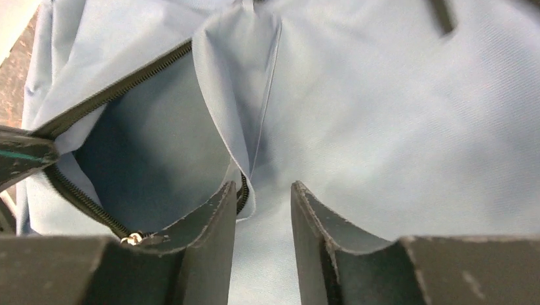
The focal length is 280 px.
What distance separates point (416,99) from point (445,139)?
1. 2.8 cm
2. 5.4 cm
1

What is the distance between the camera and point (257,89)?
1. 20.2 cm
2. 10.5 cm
1

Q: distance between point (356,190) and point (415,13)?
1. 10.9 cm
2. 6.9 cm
1

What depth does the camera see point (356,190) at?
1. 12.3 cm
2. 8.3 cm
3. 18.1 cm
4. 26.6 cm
3

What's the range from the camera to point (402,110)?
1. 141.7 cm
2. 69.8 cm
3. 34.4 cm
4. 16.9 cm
4

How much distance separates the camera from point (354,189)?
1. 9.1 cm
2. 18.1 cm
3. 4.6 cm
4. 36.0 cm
2

